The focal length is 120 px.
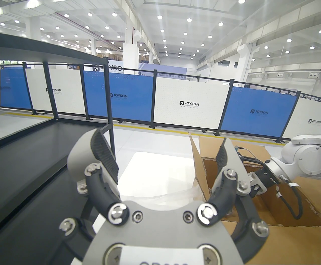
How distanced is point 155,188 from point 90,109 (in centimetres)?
274.6

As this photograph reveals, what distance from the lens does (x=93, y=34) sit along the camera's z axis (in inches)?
167.38

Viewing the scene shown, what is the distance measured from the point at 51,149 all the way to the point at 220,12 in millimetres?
5311

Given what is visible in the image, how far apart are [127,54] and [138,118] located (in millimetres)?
2602

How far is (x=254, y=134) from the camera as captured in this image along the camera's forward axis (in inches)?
102.85

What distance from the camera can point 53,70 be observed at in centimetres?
229.0

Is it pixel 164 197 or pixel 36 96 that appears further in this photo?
pixel 36 96

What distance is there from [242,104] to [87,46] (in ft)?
19.73

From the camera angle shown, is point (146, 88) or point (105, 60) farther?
point (146, 88)

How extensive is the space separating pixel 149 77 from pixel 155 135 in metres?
1.15

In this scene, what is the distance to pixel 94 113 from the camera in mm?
2642

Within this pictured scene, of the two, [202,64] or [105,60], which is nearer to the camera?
[105,60]

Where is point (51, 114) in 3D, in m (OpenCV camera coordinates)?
(-2.572, -0.429, 2.617)

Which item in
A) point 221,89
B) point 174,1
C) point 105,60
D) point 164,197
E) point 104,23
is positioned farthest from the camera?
point 104,23

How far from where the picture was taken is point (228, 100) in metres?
2.38

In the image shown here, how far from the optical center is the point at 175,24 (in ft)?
14.06

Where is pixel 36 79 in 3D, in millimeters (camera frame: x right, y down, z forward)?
(-2619, -1107, 2271)

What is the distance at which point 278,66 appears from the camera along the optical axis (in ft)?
14.19

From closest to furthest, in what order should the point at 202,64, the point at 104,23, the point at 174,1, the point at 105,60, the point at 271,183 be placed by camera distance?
the point at 271,183 < the point at 105,60 < the point at 174,1 < the point at 104,23 < the point at 202,64

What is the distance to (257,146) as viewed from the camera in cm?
51.7

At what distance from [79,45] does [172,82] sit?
4.99 meters

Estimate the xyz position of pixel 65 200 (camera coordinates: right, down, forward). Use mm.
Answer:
(-493, 342, 570)

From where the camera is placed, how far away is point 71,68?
2.35 meters
